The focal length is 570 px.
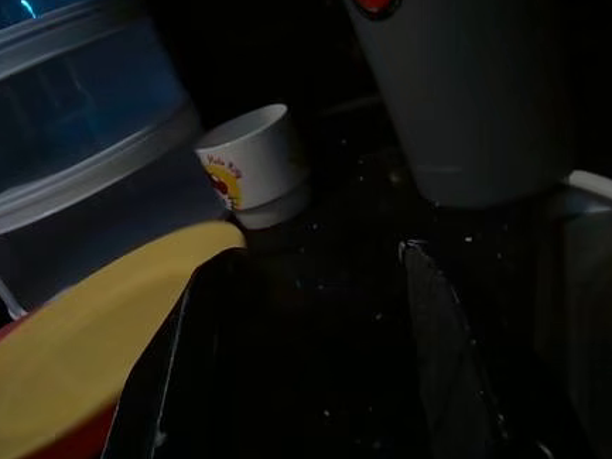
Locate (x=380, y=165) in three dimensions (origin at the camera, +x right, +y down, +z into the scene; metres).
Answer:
(0.065, -0.057, 0.503)

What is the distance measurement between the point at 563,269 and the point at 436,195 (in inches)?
3.68

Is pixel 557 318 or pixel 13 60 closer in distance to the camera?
pixel 557 318

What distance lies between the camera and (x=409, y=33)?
1.056 feet

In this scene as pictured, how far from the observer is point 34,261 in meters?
0.471

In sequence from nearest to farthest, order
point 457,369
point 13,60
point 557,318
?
1. point 457,369
2. point 557,318
3. point 13,60

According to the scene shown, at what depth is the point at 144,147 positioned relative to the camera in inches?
17.36

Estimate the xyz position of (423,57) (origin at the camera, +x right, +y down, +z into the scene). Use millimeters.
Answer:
(68, -100, 328)

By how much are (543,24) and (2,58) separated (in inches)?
13.98

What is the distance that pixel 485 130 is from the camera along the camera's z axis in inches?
13.56

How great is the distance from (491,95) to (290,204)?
0.191 m

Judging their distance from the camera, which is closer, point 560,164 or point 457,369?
point 457,369

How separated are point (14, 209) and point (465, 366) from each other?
0.417 m

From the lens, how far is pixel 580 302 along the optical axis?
316 millimetres

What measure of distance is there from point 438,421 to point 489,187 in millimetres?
299

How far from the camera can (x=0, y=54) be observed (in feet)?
1.253

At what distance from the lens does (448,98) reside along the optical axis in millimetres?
338

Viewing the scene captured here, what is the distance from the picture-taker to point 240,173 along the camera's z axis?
44.9 cm

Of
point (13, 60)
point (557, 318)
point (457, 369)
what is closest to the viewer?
point (457, 369)

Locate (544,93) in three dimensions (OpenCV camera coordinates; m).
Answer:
(0.142, -0.081, 0.342)

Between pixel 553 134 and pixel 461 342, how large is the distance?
1.018ft

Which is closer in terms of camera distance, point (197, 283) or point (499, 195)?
point (197, 283)

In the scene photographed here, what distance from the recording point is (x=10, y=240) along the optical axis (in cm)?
45.5
